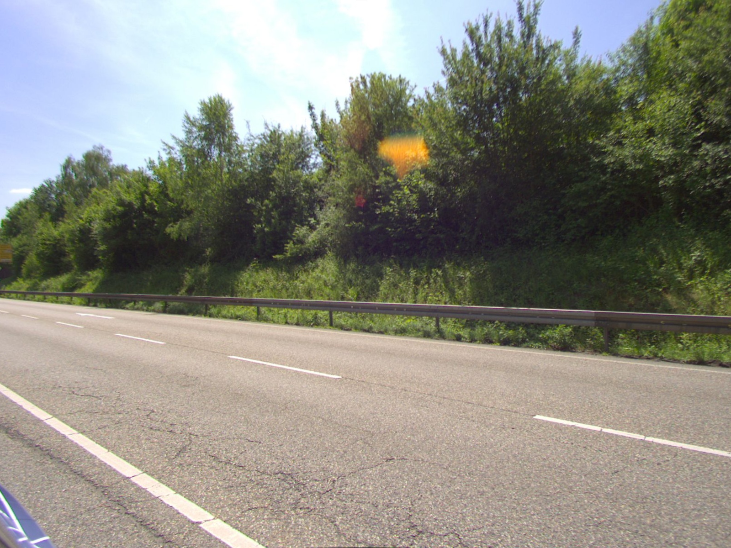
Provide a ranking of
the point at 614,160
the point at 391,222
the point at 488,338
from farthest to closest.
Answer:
the point at 391,222
the point at 614,160
the point at 488,338

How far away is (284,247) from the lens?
22144mm

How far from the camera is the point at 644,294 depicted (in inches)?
410

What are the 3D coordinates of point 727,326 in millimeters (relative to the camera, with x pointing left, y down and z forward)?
(-6149, 860, 7757)

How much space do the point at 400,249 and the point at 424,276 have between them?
3103mm

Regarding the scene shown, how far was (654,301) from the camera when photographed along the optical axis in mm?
10093

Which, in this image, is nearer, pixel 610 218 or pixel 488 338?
pixel 488 338

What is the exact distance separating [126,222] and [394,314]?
25.3 meters

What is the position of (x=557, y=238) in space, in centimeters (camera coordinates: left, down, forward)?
(-567, -102, 1344)

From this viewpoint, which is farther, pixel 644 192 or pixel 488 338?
pixel 644 192

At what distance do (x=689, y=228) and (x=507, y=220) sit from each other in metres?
4.92

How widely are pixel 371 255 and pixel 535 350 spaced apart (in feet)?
32.3

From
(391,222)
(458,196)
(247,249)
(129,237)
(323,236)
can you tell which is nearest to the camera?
(458,196)

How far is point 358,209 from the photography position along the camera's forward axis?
60.9 feet

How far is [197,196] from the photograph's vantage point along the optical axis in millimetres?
24269

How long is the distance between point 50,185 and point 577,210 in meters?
81.2

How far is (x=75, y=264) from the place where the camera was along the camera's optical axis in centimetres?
4786

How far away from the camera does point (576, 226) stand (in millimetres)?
13059

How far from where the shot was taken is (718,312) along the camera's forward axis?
7874 millimetres

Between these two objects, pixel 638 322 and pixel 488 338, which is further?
pixel 488 338

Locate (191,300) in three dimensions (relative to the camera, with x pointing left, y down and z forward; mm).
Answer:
(7837, 1156, 20480)

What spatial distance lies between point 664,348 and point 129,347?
36.0 feet

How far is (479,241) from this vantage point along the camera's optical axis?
613 inches
